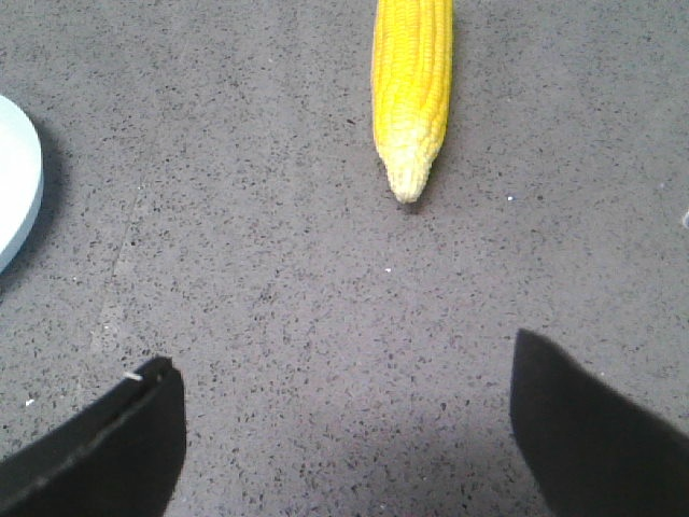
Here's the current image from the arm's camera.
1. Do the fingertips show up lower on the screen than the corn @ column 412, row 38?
yes
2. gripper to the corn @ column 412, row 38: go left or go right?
right
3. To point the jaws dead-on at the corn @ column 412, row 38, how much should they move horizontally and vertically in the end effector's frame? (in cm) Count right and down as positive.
(3.9, -7.5)
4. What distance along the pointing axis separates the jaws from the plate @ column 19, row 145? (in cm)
22.0
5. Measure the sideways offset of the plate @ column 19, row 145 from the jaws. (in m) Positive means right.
-0.196
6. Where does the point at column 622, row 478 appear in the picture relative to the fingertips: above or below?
below
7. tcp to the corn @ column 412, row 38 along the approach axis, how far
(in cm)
24.9
